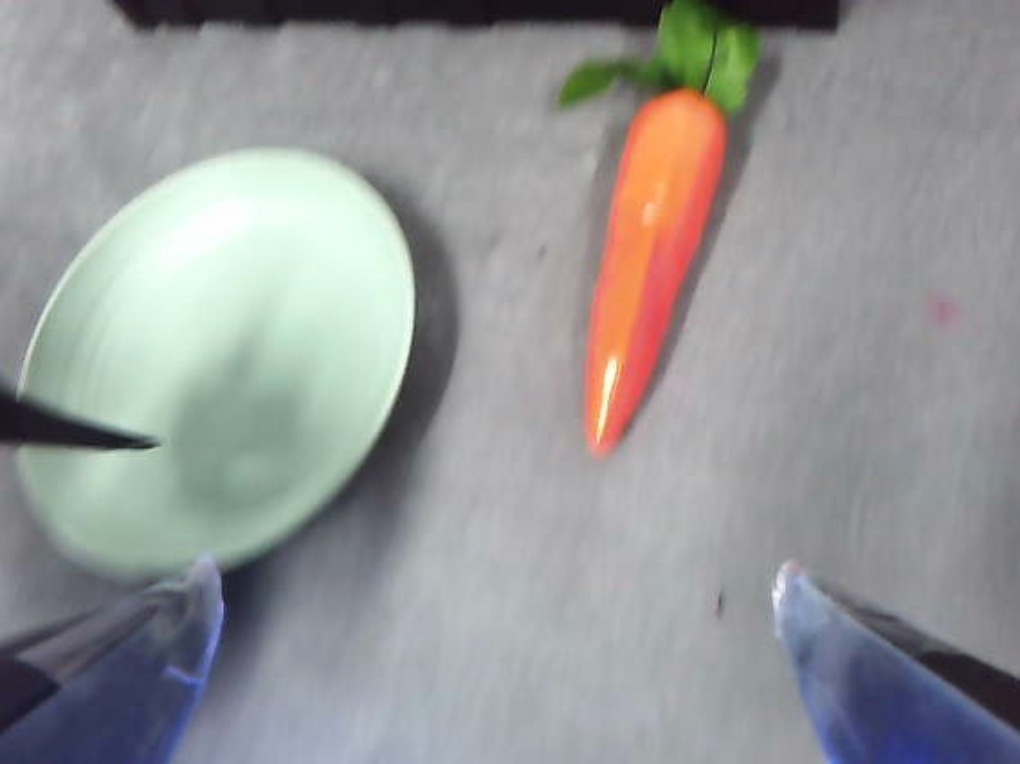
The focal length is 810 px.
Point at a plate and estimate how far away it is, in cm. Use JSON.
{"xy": [220, 341], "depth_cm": 39.0}
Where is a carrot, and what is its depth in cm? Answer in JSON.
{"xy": [649, 235], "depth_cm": 30.8}
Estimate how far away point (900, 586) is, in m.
0.272
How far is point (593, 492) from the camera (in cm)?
31.3
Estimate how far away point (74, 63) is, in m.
0.494
